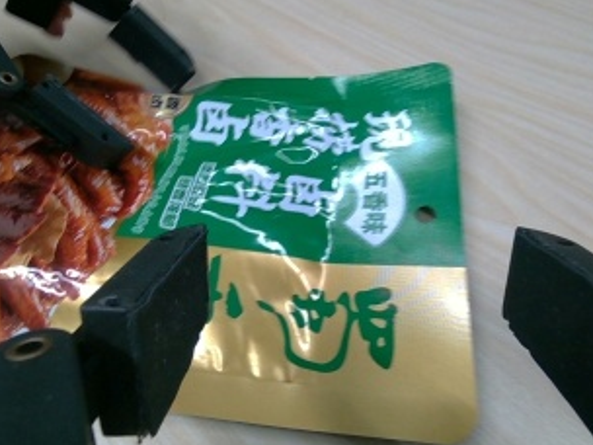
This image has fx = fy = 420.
Along the optical axis, what's the offset from pixel <515, 323> to pixel <435, 147>? Answer: 8.9 centimeters
Along the optical axis, what's the offset from pixel <519, 282> to pixel <281, 162>? Answer: 9.2 centimeters
Where along the depth axis is pixel <439, 84>, counting from the camera? Answer: 20.0 centimeters
how far is pixel <519, 282> from pixel <515, 323> in real life Answer: 1.0 centimeters
How far off is pixel <49, 323> from whoever took this picture? Answer: 16.0 centimeters
please estimate depth for pixel <416, 231> Answer: 16.7 centimeters
